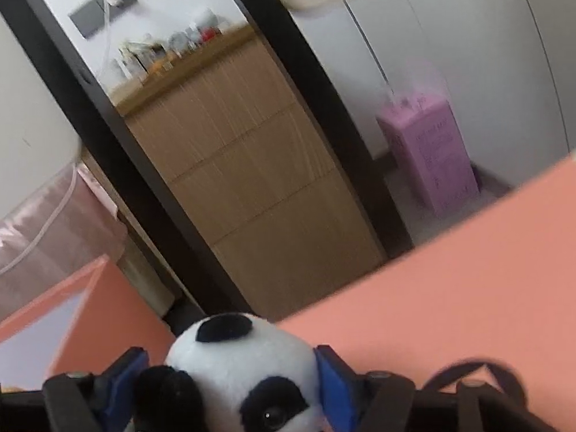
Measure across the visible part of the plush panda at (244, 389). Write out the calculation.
Actual size ≈ 5.4 cm
Edge pixels: (134, 407), (319, 378)
Size in the image = √((319 − 134)² + (407 − 378)²) = 187 px
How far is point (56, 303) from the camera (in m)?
0.30
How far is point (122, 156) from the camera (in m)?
0.28
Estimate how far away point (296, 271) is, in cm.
85.9
